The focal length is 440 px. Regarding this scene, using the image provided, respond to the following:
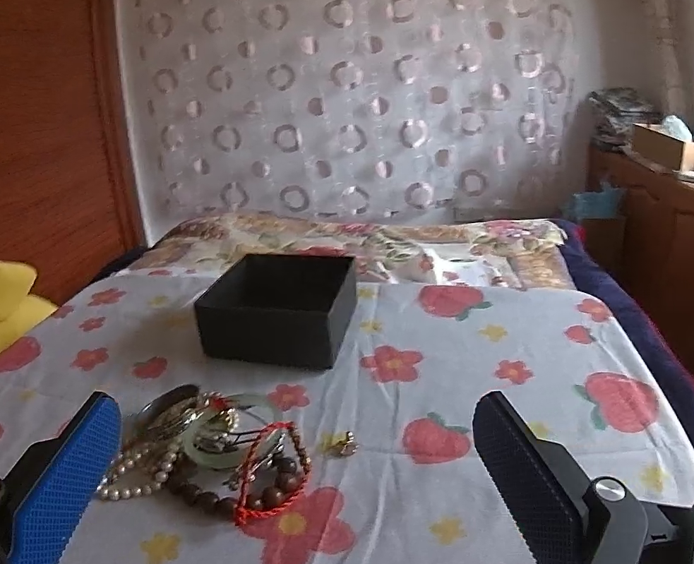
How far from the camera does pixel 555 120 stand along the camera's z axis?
1933 mm

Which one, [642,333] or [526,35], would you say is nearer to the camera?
[642,333]

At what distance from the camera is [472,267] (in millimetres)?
1218

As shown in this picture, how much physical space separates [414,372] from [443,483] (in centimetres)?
12.3

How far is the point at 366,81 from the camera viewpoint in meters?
1.972

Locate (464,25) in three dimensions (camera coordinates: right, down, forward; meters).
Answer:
(0.606, -1.230, 1.797)

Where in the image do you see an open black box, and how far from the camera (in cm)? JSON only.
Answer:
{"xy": [277, 320], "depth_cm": 35.8}

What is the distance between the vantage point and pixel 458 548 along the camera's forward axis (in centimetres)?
21.0

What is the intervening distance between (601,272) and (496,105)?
3.872 feet

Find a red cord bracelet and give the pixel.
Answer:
[260,470]

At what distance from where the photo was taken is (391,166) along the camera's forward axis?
84.69 inches

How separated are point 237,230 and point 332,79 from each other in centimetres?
102.9

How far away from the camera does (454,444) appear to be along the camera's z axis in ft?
0.946

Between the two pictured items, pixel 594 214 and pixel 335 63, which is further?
pixel 335 63

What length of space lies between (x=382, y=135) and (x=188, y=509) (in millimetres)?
2067

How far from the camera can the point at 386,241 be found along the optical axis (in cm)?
140.1

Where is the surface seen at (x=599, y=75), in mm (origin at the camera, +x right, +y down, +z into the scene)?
(1354, -1058, 1812)

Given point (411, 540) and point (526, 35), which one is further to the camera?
point (526, 35)

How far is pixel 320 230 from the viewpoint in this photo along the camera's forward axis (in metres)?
1.526
